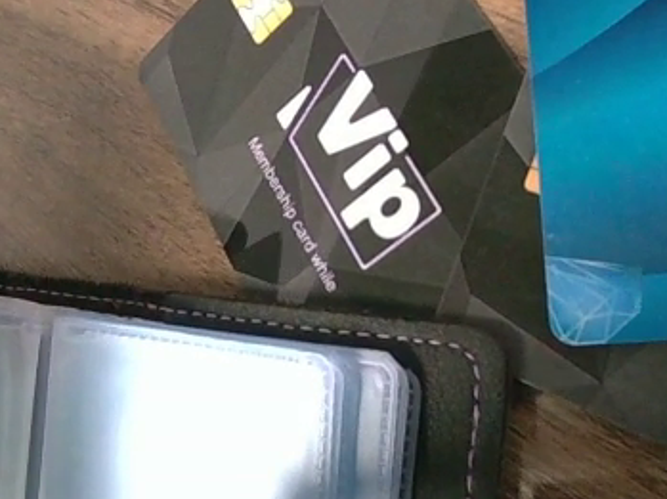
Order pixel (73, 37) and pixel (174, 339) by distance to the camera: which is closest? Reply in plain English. That would be pixel (174, 339).
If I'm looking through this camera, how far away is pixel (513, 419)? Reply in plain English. Roughly 9.7 cm.
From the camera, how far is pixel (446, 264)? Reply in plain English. It's 10.3 cm away.
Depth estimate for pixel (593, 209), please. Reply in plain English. 9.2 cm from the camera.
